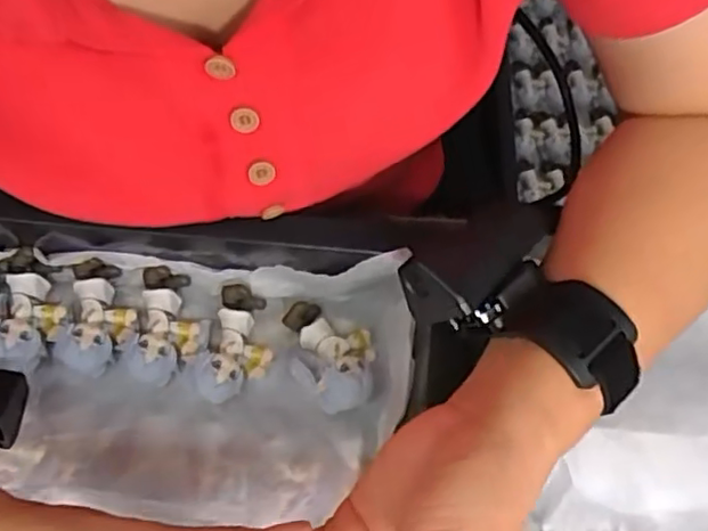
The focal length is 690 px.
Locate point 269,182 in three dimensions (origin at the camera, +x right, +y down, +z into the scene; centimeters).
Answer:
(-3.7, -3.6, 30.0)

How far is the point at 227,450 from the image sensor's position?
0.38 m

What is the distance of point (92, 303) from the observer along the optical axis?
0.37 m

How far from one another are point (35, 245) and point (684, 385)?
354mm

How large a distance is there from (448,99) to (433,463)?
147 mm

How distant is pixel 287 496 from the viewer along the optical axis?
0.37 metres

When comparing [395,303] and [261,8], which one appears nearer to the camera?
[261,8]

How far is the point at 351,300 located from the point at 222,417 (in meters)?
0.10

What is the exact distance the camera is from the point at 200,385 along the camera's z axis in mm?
358

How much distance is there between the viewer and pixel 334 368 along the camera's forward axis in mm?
364

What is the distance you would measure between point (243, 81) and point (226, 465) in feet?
0.69

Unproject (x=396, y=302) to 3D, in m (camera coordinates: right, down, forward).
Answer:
(0.023, 0.020, 0.382)

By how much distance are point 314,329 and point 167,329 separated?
79 mm

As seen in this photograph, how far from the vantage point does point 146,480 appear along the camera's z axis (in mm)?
365

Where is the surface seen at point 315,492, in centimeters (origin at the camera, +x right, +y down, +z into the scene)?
(-2.1, 12.3, 37.4)

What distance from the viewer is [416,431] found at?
278 millimetres

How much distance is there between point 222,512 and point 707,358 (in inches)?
10.83

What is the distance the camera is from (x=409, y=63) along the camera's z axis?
0.27 metres

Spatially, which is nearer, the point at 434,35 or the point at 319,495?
the point at 434,35

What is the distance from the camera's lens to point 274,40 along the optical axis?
0.26 m
